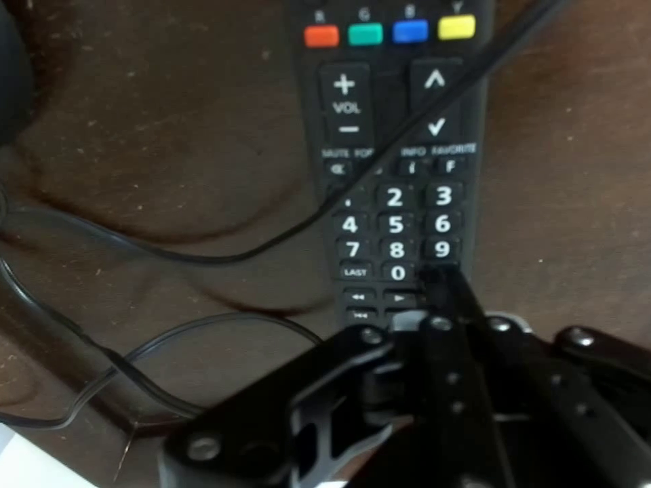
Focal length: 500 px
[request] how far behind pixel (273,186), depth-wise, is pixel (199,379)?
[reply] Around 9.5 cm.
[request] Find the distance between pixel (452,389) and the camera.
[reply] Around 9.2 cm.
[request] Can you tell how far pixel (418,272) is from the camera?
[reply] Around 16.5 cm.
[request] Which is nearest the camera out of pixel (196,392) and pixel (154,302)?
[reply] Pixel (154,302).
